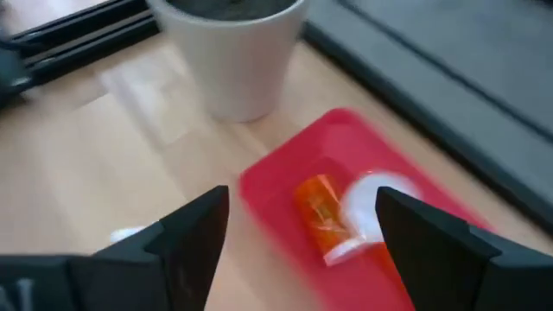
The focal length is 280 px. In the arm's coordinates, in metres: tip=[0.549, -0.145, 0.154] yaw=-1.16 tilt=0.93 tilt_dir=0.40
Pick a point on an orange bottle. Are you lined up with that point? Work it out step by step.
Orange bottle: at (319, 207)
Spot straight below the gripper: (284, 275)
Offset right in the picture: about 0.029 m
Offset up in the picture: about 0.049 m
Picture right, in the arm's axes = (cos(yaw), sin(yaw)) = (cos(-1.16), sin(-1.16)) = (0.399, -0.917)
Picture up, in the arm's axes = (-sin(yaw), cos(yaw)) = (0.917, 0.399)
Move = offset right * picture right + offset up * picture up = 0.029 * (0.399, -0.917) + 0.049 * (0.917, 0.399) = (0.057, -0.007) m
New position = tip + move = (0.549, -0.145) + (0.057, -0.007) = (0.606, -0.152) m
Length of the move = sqrt(0.057^2 + (-0.007)^2) = 0.057 m
Lined up (within 0.02 m)? 0.057 >= 0.02, so no
